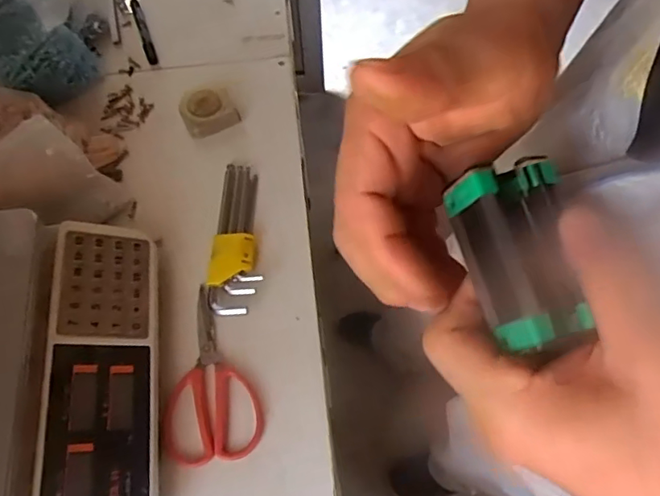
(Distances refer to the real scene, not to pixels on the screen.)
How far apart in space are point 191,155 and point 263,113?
0.378ft

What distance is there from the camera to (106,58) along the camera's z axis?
2.574 feet

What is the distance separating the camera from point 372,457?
1251mm

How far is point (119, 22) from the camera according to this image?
2.637 feet

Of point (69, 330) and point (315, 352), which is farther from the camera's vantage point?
point (315, 352)

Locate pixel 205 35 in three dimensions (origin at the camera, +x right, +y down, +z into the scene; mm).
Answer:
(-189, -324, 802)

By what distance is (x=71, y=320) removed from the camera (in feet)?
1.709

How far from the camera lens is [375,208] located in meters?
0.209

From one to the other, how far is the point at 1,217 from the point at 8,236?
0.026 m

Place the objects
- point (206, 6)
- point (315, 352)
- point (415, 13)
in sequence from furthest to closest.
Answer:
point (415, 13) > point (206, 6) > point (315, 352)

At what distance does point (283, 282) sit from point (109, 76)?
43.1 cm

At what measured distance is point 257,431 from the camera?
0.542m

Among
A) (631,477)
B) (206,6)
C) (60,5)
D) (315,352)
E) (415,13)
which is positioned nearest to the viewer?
(631,477)

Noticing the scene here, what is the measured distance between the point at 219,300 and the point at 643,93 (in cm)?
46.2

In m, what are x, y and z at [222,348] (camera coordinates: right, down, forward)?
(-0.117, 0.109, 0.574)

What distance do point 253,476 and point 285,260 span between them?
9.17 inches

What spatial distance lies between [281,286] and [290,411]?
13.6 cm

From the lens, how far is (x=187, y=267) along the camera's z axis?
2.102ft

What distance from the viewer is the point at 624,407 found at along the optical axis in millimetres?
185

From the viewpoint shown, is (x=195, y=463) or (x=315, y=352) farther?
(x=315, y=352)

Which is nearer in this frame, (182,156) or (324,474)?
(324,474)

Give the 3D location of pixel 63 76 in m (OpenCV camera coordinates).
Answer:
(-0.361, -0.233, 0.714)

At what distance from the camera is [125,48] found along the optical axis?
0.793 metres
